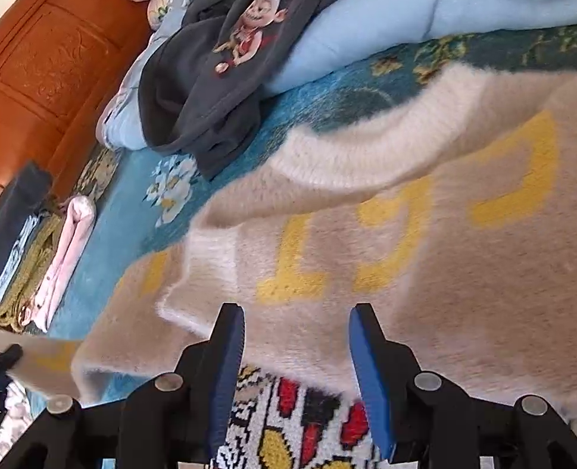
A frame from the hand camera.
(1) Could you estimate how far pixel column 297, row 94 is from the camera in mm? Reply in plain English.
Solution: Maybe 341 millimeters.
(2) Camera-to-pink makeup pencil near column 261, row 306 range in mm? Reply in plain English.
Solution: There isn't a pink makeup pencil in this view.
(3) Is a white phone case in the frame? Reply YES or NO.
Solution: NO
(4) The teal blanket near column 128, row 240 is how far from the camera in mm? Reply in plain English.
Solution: 494 millimeters from the camera.
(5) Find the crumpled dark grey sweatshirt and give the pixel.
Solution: column 271, row 31
